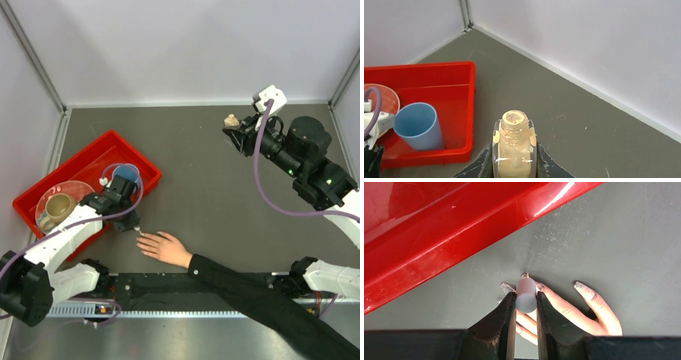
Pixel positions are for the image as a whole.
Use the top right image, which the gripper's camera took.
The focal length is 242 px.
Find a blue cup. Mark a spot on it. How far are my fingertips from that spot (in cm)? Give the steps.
Where the fingertips would meet: at (516, 147), depth ≈ 14.9 cm
Blue cup: at (418, 126), depth ≈ 54.3 cm
Forward = object depth - fingertip depth = 54.3 - 14.9 = 39.4 cm
Right of the fingertips ≈ -23.1 cm
Down from the fingertips ≈ 0.6 cm
Total distance = √(forward² + right² + down²) = √(39.4² + (-23.1)² + 0.6²) = 45.7 cm
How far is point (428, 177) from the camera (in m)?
0.551
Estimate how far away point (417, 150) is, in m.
0.524
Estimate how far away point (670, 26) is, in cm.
50.1
